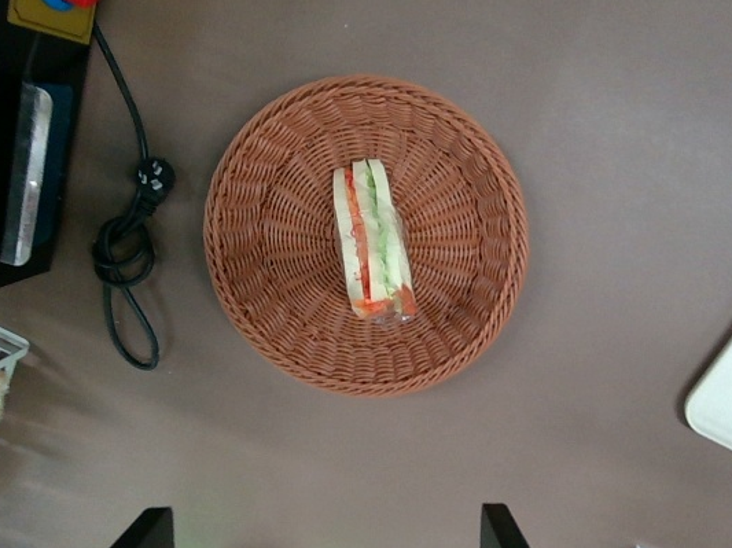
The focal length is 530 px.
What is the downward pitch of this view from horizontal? about 74 degrees
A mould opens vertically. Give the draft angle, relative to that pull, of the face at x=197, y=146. about 90 degrees
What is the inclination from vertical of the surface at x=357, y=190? about 43 degrees
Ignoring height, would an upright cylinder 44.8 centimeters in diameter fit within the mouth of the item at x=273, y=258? no
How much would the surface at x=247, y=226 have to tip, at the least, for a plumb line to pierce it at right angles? about 57 degrees
